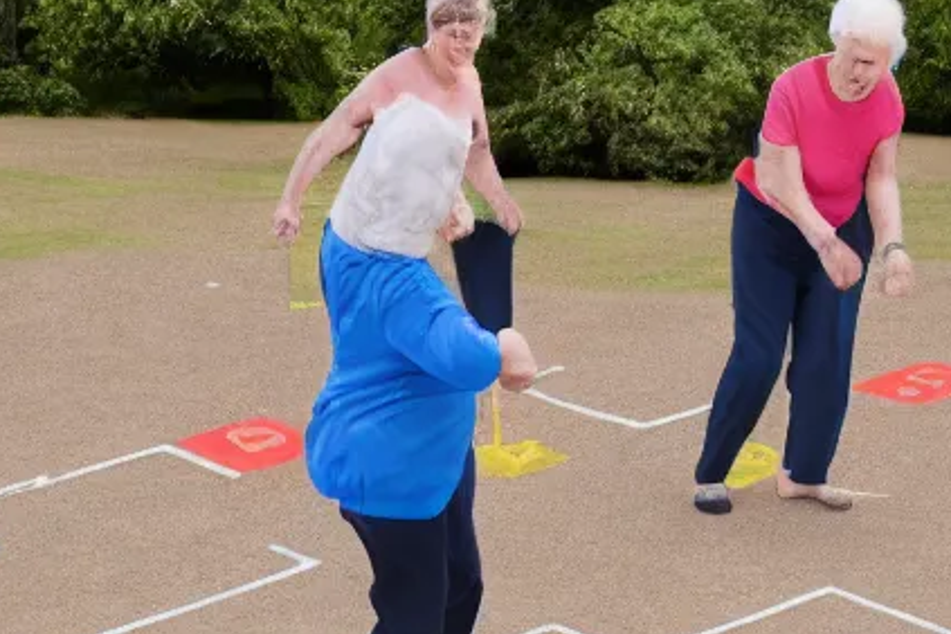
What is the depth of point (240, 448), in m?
19.710
